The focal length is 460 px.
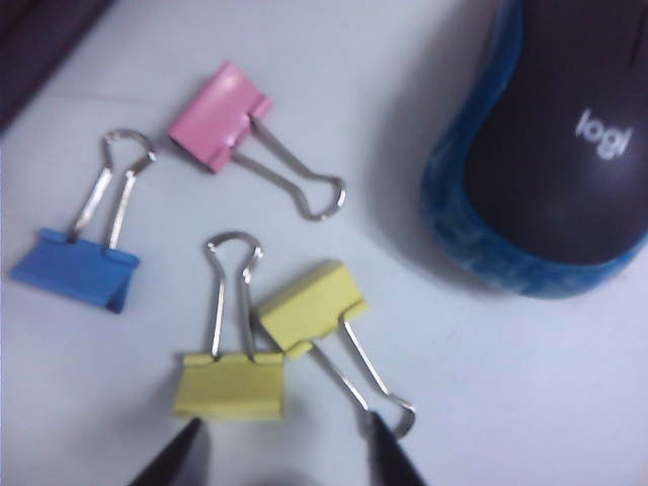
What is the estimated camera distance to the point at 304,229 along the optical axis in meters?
0.129

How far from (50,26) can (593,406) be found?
176 millimetres

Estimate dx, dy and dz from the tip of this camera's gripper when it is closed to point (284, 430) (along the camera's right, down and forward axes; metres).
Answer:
(-0.004, 0.012, 0.027)

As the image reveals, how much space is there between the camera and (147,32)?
13.3 centimetres

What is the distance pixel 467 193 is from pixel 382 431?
0.181 feet

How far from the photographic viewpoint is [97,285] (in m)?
0.117

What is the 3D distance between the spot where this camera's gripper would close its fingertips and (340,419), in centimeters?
3.2

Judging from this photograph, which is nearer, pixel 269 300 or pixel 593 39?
pixel 593 39

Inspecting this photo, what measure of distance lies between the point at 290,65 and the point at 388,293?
7.1 centimetres

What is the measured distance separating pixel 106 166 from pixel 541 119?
110mm

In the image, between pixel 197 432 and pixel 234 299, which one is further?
pixel 234 299

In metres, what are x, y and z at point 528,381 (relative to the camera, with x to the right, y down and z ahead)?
(0.053, 0.038, 0.126)

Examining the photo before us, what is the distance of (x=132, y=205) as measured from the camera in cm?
12.7

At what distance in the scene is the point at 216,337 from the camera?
0.404ft

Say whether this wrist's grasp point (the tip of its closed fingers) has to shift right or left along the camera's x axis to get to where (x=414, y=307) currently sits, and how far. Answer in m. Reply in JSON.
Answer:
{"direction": "right", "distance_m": 0.032}

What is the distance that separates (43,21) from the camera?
117 millimetres

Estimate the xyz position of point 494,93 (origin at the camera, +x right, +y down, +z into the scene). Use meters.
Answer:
(0.036, -0.034, 0.104)

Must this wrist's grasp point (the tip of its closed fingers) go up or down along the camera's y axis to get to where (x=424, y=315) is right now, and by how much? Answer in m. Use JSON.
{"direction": "up", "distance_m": 0.018}

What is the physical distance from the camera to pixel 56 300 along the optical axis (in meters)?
0.124

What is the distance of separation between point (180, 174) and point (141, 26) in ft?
0.148

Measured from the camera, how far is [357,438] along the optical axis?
12.3 cm

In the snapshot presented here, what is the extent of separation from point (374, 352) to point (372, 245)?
3.0 cm

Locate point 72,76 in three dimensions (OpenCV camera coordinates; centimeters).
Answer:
(-7.3, -4.7, 13.0)

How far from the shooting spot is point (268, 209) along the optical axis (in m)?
0.129
